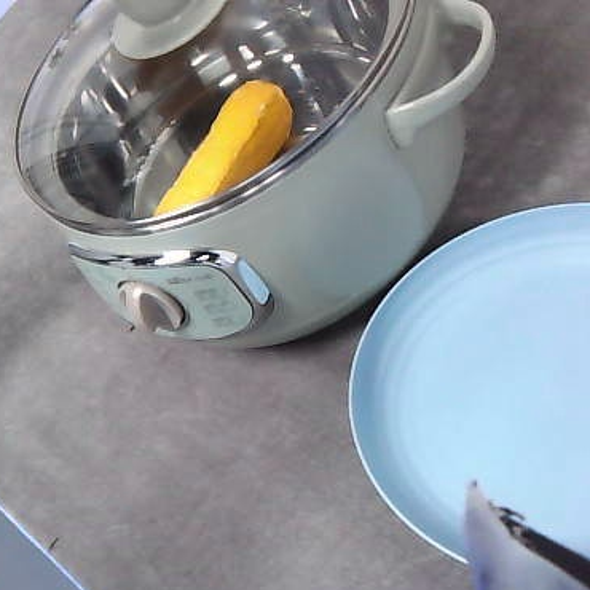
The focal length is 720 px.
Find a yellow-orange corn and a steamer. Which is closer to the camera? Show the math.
Yellow-orange corn: at (233, 142), depth: about 42.7 cm
Steamer: at (305, 224), depth: about 34.9 cm
Comparison: 34.9 < 42.7
Closer: steamer
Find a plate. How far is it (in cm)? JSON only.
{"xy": [560, 385], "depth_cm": 35.7}
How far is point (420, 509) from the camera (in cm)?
35.2
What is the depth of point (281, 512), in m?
0.397
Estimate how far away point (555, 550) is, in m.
0.110
